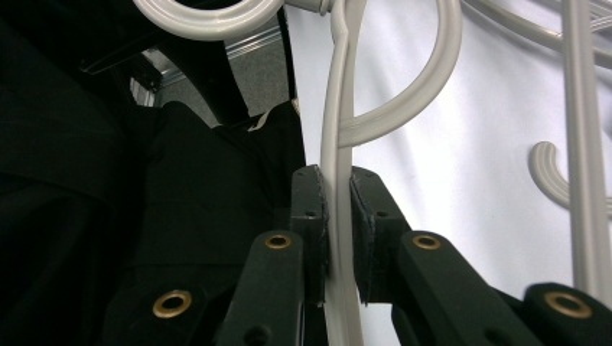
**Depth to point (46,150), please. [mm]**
251

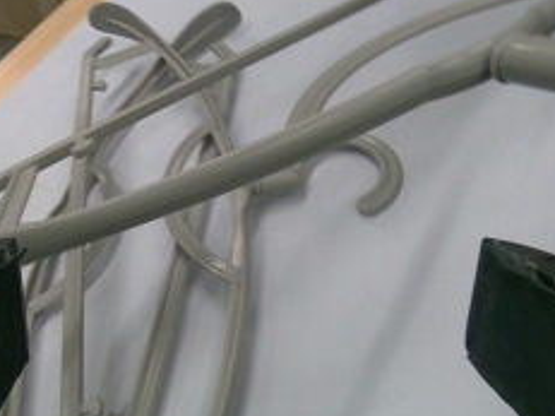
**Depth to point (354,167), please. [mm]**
313

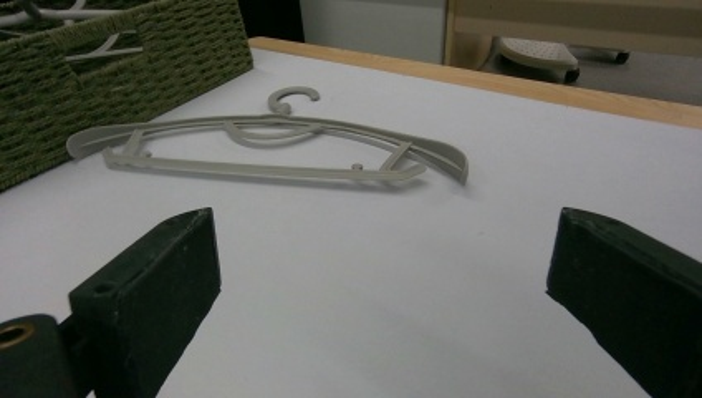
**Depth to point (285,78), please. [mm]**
511

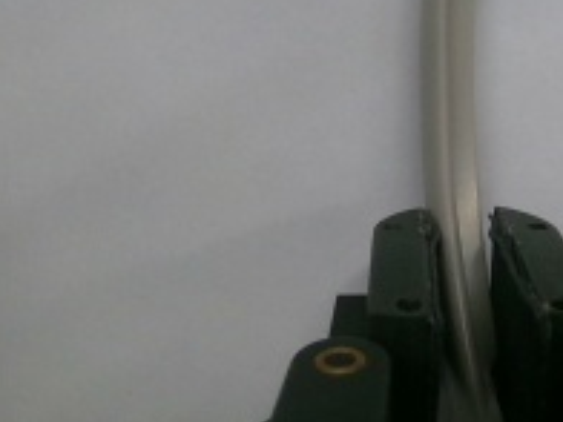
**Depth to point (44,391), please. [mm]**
113

